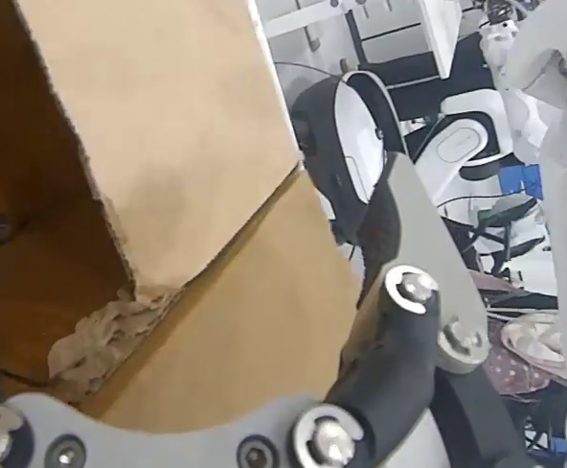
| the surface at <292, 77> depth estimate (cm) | 202 |
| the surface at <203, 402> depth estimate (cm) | 15 |
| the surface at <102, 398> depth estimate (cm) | 12 |
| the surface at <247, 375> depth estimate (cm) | 17 |
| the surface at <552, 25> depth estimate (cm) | 31 |
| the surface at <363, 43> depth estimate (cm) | 296 |
